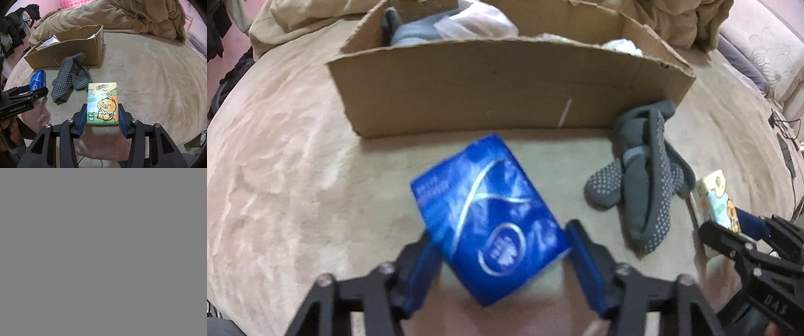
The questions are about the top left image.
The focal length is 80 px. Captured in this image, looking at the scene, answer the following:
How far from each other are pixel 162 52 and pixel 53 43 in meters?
0.360

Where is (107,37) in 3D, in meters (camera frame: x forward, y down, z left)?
(0.288, -0.197, -0.022)

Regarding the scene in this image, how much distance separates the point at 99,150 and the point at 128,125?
7.5cm

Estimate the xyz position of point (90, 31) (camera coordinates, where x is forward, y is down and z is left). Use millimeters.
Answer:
(209, -166, 37)

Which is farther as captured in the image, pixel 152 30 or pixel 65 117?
pixel 152 30

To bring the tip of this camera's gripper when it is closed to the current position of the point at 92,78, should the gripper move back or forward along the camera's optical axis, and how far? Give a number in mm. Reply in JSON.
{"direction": "forward", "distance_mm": 35}

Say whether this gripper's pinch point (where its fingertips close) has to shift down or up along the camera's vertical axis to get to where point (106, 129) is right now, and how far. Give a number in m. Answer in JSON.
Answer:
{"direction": "down", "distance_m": 0.034}

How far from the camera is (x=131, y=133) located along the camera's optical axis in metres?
0.062

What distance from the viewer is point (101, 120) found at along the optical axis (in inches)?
3.91

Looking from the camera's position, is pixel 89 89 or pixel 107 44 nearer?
pixel 89 89

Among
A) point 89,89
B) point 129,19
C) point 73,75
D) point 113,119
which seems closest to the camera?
point 113,119

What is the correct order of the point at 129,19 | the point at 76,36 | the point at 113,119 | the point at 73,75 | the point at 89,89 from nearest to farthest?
1. the point at 113,119
2. the point at 89,89
3. the point at 73,75
4. the point at 76,36
5. the point at 129,19

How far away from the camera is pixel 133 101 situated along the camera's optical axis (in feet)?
0.418

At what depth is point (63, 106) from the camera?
0.137 m

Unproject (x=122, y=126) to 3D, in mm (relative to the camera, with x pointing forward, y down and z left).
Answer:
(78, 46, -23)

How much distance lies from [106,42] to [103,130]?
10.35 inches

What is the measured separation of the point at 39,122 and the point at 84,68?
160 mm

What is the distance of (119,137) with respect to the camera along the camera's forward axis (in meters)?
0.103

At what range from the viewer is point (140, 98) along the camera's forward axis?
0.128 metres

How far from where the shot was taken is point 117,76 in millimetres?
160

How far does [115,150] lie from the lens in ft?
0.306

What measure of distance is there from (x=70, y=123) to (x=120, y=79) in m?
0.119

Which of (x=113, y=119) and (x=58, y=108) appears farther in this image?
(x=58, y=108)

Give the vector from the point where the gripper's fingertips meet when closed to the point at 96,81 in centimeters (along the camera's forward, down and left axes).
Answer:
(3.0, -4.4, 1.3)

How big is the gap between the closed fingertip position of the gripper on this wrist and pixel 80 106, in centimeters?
4.1

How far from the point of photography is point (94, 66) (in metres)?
0.182

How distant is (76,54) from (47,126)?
0.428ft
